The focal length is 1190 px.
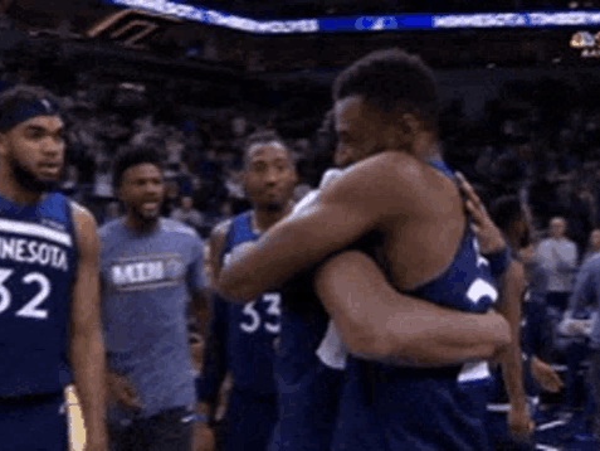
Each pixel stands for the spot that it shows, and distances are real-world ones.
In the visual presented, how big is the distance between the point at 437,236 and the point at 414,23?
2783cm

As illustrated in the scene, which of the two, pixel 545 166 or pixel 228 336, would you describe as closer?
pixel 228 336

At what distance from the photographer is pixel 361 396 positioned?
8.17 feet

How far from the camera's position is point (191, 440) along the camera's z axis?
4849mm

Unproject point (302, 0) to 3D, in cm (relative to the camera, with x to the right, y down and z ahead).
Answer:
(7, -580, 3066)

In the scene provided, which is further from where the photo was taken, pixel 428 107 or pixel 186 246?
pixel 186 246

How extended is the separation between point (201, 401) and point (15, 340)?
53.4 inches

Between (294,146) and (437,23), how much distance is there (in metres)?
7.06

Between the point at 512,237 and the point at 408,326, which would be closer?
the point at 408,326

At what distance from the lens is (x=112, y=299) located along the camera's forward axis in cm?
476

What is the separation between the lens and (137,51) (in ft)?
90.3

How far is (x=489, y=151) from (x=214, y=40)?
7.66 metres

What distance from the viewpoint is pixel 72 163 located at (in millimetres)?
17417

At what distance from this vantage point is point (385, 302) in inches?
93.6

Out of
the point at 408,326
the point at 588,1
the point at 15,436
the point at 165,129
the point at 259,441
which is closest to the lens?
the point at 408,326

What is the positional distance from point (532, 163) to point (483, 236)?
24.1m

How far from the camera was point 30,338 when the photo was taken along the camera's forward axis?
11.1ft

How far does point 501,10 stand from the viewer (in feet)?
97.9

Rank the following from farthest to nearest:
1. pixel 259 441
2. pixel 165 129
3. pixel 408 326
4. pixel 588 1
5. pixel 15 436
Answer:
pixel 588 1 → pixel 165 129 → pixel 259 441 → pixel 15 436 → pixel 408 326

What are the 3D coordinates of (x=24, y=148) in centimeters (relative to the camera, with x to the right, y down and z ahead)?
(-80, -23, 347)

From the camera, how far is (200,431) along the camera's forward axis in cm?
458

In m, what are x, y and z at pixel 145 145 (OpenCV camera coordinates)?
(-0.65, -0.34, 5.03)

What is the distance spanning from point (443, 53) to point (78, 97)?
11.1m
